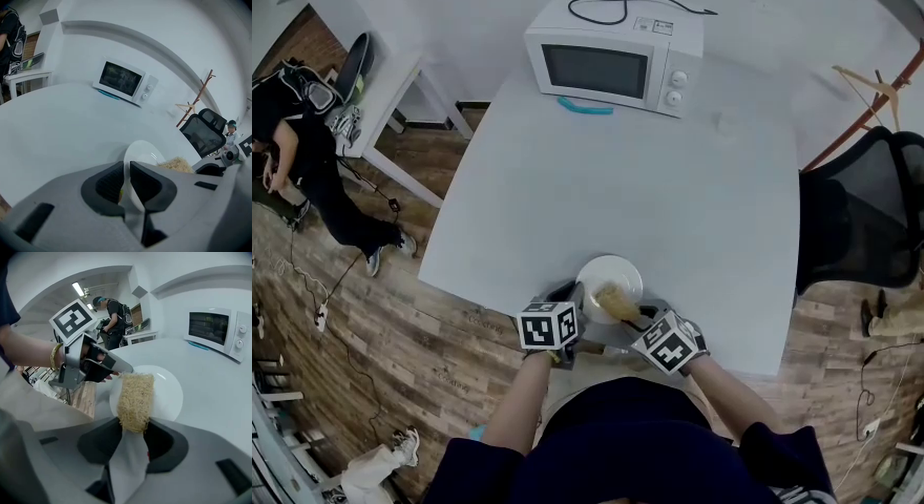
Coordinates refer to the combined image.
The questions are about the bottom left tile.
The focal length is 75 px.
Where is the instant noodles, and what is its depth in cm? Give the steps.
Pixel: (134, 397)
Edge pixels: (132, 431), (138, 373)
Apparent span = √((138 - 132)² + (431 - 373)²) = 58 px
Physical span ≈ 7.9 cm
Distance from the camera = focal length · physical span / apparent span = 75 · 7.9 / 58 = 10.2 cm
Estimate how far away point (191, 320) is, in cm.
34.5
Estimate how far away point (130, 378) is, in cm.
10.9
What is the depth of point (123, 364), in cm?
15.6
